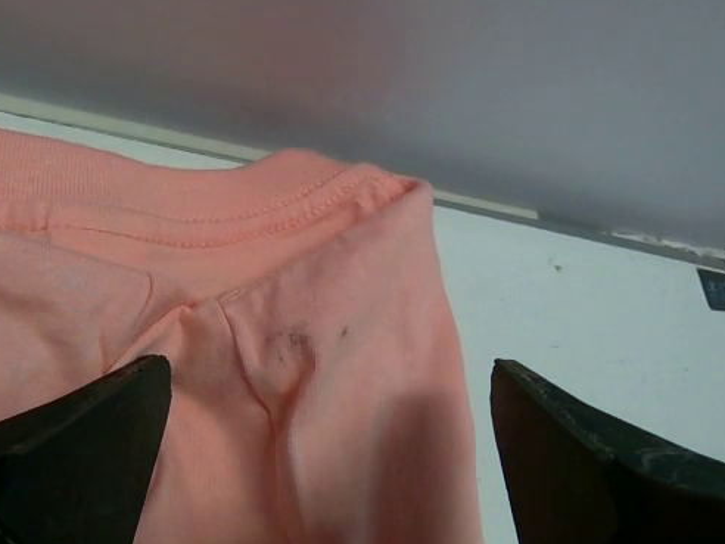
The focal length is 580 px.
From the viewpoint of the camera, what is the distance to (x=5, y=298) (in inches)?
5.31

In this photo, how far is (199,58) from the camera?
0.544ft

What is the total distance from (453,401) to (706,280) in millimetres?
365

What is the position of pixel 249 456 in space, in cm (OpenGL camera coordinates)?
(-3.1, -5.0, -15.4)

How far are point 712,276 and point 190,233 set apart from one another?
0.441m

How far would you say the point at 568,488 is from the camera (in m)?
0.095

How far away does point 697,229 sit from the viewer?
17.04 inches

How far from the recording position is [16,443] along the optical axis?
0.283 ft

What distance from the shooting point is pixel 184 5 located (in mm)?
147

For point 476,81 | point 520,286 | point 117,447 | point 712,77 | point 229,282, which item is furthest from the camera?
point 520,286

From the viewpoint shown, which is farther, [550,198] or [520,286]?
[550,198]

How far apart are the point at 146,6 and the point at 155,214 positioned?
0.055 m

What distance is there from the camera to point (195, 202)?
0.178 meters

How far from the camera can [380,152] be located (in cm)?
23.4

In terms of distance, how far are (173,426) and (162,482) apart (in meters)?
0.014

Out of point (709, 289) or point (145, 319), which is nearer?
point (145, 319)

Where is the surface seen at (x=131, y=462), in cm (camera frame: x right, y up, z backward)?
(-5.1, -4.2, -12.4)

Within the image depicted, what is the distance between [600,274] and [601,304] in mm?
20

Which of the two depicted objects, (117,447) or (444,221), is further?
(444,221)

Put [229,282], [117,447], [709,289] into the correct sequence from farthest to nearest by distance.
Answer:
[709,289] > [229,282] > [117,447]

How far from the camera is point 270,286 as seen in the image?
0.543 ft

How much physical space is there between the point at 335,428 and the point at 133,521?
0.057m

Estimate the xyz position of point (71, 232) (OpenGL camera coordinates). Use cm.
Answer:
(-7.7, 1.0, -15.1)
